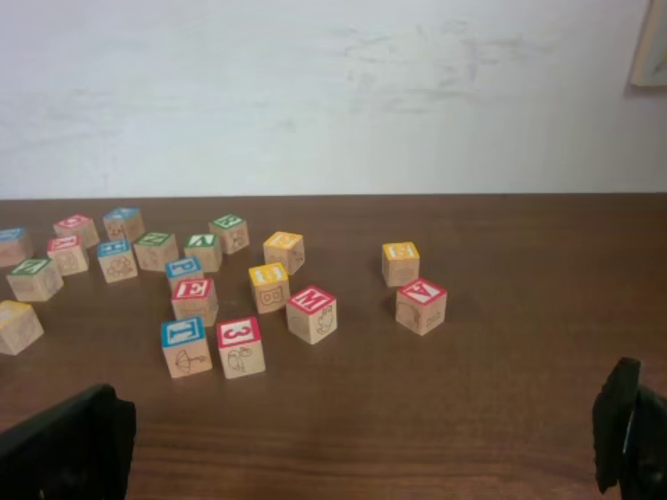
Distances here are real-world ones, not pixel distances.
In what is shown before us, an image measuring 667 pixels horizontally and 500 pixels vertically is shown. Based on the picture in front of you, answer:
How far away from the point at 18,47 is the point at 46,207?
20.3cm

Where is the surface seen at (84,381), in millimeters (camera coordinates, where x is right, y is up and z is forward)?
(-187, -99, 339)

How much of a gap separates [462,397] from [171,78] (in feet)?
1.63

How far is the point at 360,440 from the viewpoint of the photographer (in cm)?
28.4

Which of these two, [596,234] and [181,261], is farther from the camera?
[596,234]

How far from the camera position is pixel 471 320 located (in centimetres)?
38.3

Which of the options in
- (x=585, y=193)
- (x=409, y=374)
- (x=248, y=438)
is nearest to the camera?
(x=248, y=438)

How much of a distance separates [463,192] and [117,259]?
0.44m

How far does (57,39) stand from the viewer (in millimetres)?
543

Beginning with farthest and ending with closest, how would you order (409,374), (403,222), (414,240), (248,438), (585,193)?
(585,193) → (403,222) → (414,240) → (409,374) → (248,438)

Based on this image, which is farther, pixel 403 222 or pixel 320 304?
pixel 403 222

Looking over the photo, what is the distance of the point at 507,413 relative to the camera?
298 mm

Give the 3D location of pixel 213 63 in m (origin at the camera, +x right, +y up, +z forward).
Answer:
(-0.146, 0.228, 0.549)

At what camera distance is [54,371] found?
349 millimetres

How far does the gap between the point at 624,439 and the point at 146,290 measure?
42.5 centimetres

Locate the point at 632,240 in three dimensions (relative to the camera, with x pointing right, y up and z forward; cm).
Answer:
(33.2, 1.0, 49.0)

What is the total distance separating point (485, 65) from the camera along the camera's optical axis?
0.54m

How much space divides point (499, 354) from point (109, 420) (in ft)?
1.03

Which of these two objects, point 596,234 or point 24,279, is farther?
point 596,234

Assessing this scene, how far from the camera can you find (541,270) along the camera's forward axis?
17.59 inches

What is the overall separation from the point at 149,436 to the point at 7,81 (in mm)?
524

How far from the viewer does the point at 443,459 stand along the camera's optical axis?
10.64 inches

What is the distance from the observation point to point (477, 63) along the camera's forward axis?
1.759 feet
